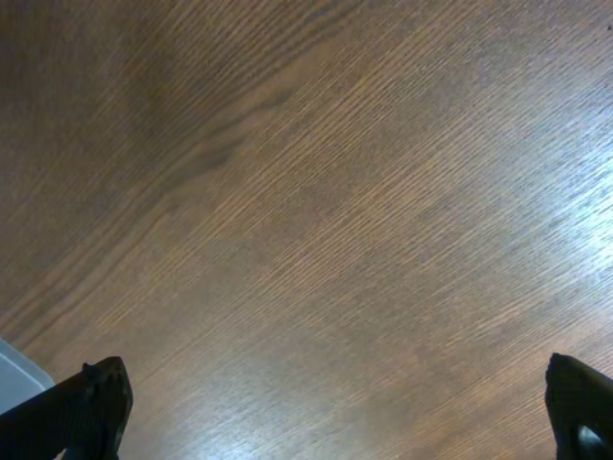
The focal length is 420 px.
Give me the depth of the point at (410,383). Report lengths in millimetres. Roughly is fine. 276 millimeters
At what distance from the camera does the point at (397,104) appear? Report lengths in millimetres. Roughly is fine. 218 millimeters
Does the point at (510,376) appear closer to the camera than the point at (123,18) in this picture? no
